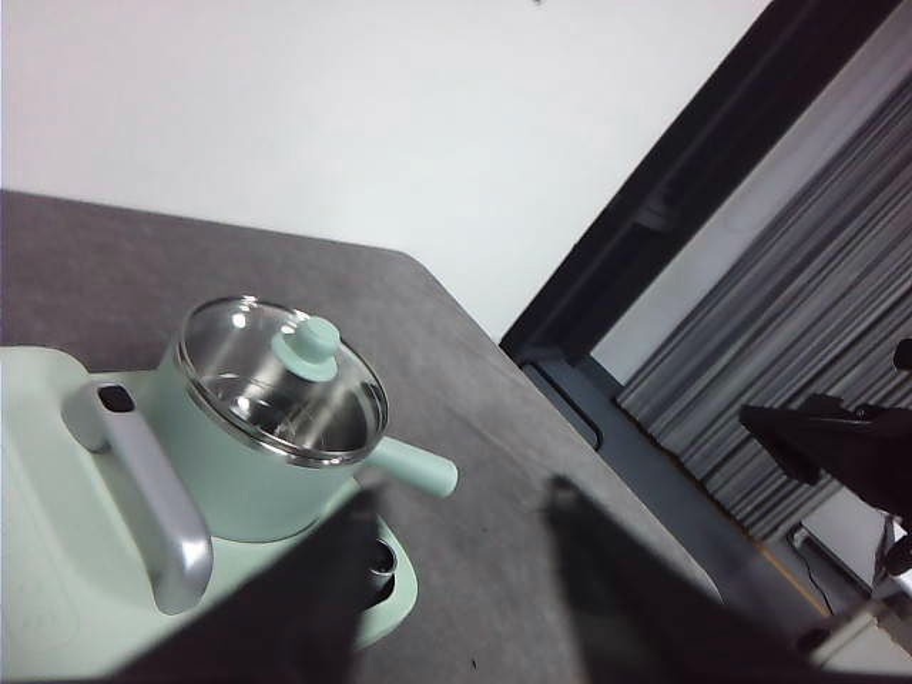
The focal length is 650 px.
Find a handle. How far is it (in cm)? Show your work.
Position in the image: (103, 419)
Edge pixels: (88, 382), (199, 599)
Size in pixels = sqrt((199 - 88)^2 + (599 - 382)^2) = 244 px
Actual size: about 14.1 cm
Depth = focal length * actual size / size in pixels = 650 * 14.1 / 244 = 37.6 cm
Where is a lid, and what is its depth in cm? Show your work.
Position in the image: (271, 369)
Edge pixels: (181, 329), (384, 428)
Size in pixels = sqrt((384 - 181)^2 + (428 - 329)^2) = 226 px
Actual size: about 15.3 cm
Depth = focal length * actual size / size in pixels = 650 * 15.3 / 226 = 44.0 cm
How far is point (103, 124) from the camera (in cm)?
67.5
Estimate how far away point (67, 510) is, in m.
0.34
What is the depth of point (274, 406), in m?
0.42
